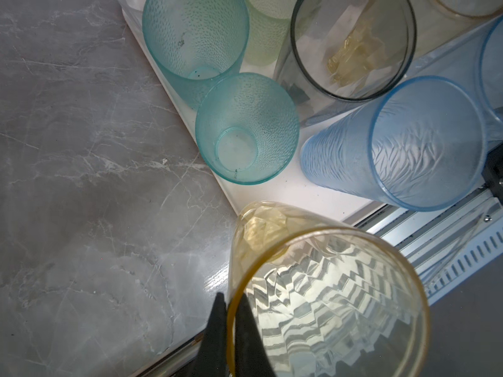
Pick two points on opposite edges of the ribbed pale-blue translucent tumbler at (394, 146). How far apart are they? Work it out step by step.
Real size ~ 7.9 cm
Opposite edges: (369, 102), (432, 210)
Size in pixels = sqrt((432 - 369)**2 + (210 - 102)**2) = 125 px
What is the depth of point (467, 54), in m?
0.148
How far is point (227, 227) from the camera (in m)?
0.279
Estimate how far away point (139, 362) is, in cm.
27.9
